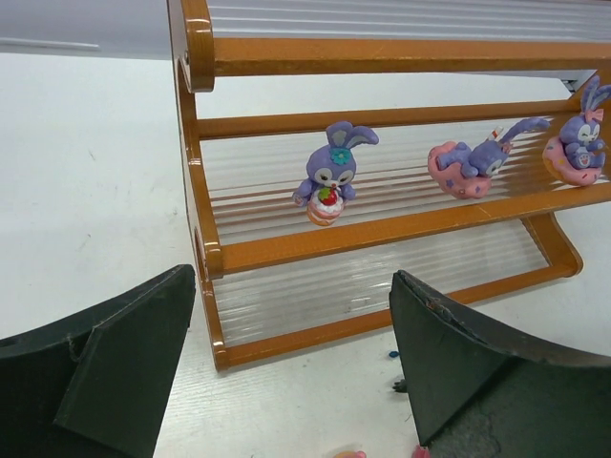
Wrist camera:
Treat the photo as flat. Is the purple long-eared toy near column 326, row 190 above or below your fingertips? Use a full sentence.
In the photo, the purple long-eared toy near column 326, row 190 is above the fingertips.

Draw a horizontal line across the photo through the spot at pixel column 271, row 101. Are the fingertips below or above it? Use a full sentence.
In the photo, the fingertips are below the spot at pixel column 271, row 101.

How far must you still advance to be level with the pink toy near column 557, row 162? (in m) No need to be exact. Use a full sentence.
Ignoring sideways offset, the pink toy near column 557, row 162 is ahead of the fingertips along the tool axis by 0.21 m.

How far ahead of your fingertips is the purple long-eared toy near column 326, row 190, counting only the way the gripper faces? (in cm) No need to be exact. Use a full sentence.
For the fingertips to be even with the purple long-eared toy near column 326, row 190, the arm must advance 12 cm.

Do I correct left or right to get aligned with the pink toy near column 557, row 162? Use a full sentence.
The side of the gripper that the pink toy near column 557, row 162 is on is the right.

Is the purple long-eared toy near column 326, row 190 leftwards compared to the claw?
No.

